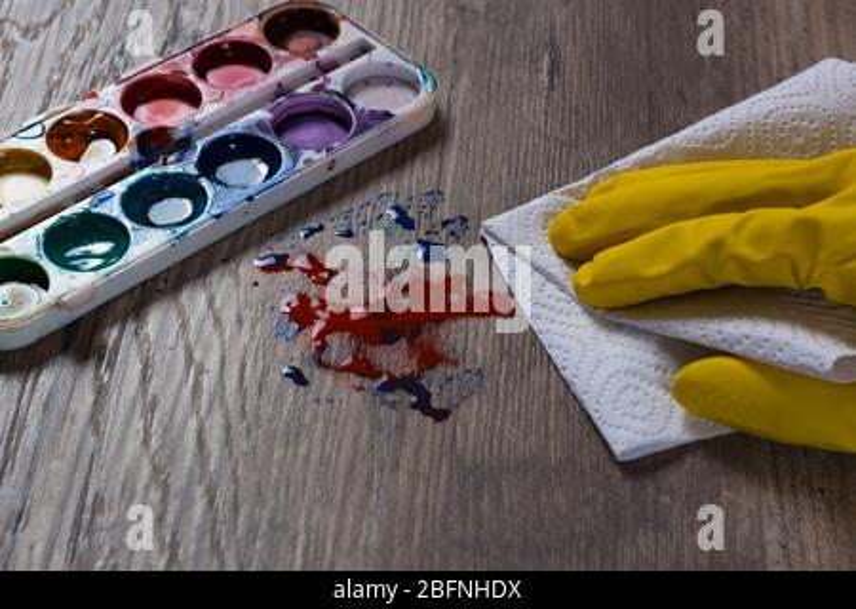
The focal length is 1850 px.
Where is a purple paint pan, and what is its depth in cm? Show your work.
Pixel: (312, 122)
Edges: (272, 120), (354, 124)
Size in pixels = sqrt((354 - 272)**2 + (124 - 120)**2) = 82 px
Actual size ~ 2.4 cm
Depth = focal length * actual size / size in pixels = 1850 * 2.4 / 82 = 54.1 cm
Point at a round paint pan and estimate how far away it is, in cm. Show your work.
Pixel: (240, 160)
Edges: (196, 162), (290, 160)
Size in pixels = sqrt((290 - 196)**2 + (162 - 160)**2) = 94 px
Actual size ~ 2.6 cm
Depth = focal length * actual size / size in pixels = 1850 * 2.6 / 94 = 51.2 cm
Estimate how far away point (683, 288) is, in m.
0.474
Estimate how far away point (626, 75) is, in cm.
56.5
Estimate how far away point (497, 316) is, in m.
0.497
